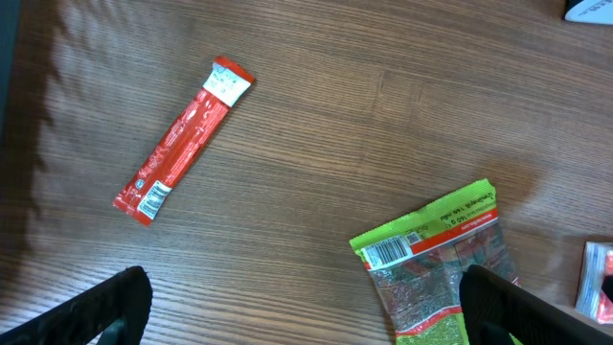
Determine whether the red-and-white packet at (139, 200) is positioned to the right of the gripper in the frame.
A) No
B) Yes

A) No

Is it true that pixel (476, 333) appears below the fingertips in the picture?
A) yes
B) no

A) yes

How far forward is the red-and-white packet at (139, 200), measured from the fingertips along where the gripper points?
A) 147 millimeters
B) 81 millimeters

A) 147 millimeters

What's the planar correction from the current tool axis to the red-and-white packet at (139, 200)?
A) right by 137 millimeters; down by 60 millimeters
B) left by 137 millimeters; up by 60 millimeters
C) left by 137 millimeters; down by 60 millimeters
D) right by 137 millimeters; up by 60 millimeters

C) left by 137 millimeters; down by 60 millimeters

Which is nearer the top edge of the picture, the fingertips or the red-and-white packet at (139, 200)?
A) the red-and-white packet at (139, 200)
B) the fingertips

A) the red-and-white packet at (139, 200)

